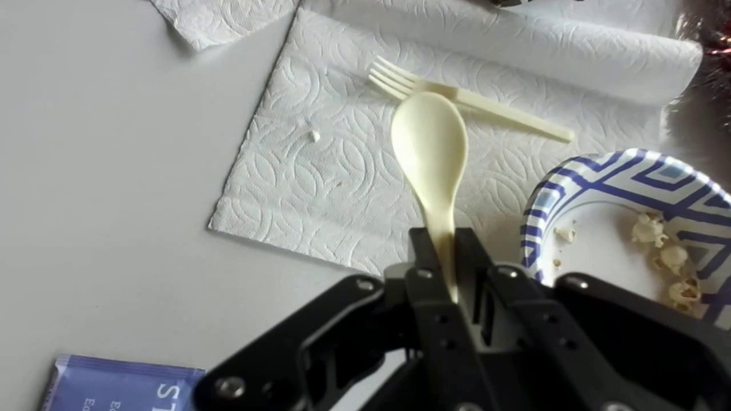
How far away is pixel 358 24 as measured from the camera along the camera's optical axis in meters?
0.31

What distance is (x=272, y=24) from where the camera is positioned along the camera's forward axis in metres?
0.31

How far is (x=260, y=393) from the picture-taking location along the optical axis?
83mm

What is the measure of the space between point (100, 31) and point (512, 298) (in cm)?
32.3

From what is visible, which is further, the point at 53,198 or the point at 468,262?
the point at 53,198

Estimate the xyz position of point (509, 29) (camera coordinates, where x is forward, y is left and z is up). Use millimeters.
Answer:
(299, -100, 128)

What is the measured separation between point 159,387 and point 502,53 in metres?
0.31

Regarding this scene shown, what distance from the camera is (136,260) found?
244 millimetres

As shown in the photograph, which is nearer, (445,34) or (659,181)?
(659,181)

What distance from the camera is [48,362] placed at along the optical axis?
22.3 cm

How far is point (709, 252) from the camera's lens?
259 millimetres

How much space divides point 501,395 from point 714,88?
0.36 meters

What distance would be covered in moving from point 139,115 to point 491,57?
250 millimetres

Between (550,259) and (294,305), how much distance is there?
0.16 m

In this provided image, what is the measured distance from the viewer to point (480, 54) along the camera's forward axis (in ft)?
1.02

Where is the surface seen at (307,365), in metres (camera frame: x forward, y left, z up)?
(0.094, 0.014, -0.035)

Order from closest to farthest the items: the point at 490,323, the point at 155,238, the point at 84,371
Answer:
1. the point at 490,323
2. the point at 84,371
3. the point at 155,238

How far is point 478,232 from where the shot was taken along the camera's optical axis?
269 mm

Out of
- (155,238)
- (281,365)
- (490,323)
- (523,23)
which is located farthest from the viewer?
(523,23)

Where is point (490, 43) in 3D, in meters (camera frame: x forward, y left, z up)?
(0.306, -0.089, 0.121)

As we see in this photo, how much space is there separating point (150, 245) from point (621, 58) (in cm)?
33.6

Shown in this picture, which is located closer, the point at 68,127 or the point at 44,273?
the point at 44,273

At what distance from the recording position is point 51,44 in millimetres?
284
